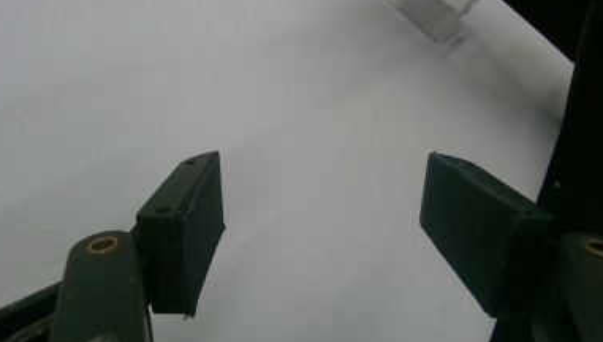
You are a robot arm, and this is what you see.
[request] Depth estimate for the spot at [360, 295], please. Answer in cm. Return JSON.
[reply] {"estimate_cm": 18.6}
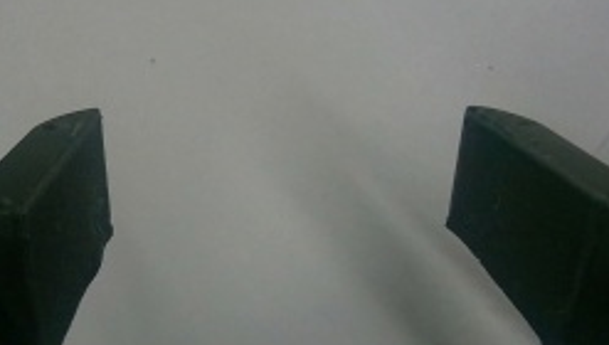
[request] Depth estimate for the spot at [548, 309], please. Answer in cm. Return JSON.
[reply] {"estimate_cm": 8.6}
